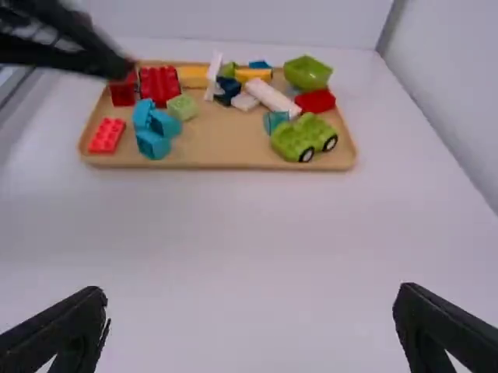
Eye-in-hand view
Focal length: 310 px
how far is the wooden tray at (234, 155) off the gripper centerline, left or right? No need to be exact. 2cm to the left
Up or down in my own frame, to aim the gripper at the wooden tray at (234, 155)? down
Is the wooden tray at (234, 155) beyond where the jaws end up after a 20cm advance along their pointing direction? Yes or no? yes
